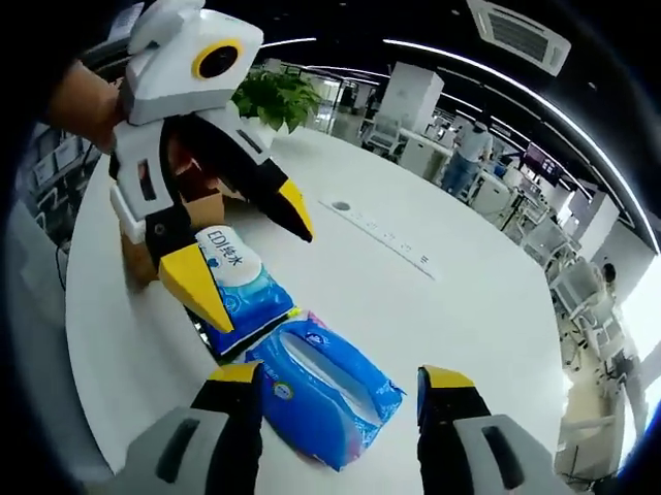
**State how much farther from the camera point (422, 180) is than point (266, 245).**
~50.9 cm

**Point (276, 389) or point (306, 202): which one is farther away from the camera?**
Point (306, 202)

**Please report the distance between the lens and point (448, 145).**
~398.5 cm

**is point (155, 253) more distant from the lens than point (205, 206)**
No

